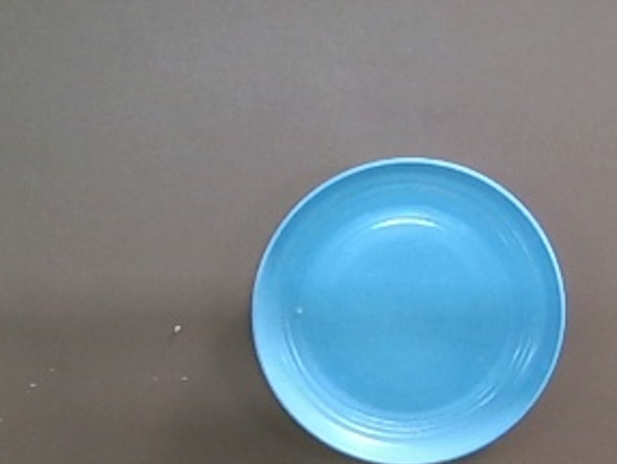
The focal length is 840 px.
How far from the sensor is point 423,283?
540 mm

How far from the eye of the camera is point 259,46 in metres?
0.539

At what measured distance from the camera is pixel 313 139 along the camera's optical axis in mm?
543

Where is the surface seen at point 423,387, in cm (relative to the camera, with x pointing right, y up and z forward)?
(7.6, -10.3, 54.4)

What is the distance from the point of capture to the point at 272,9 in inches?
21.14

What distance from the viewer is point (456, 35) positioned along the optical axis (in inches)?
21.09

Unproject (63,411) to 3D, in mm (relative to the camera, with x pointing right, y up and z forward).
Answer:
(-162, -119, 559)

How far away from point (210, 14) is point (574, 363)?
330 mm

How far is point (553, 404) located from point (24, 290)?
0.359m

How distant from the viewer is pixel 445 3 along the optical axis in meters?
0.534

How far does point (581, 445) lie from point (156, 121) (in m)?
0.356

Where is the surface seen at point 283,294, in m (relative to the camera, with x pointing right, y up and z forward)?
(-0.015, -0.041, 0.538)

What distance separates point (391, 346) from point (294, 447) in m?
0.096

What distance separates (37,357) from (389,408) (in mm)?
234

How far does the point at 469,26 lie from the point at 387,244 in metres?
0.149

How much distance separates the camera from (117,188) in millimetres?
547

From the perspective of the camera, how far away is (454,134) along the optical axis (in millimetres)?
540

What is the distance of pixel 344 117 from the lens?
0.541m
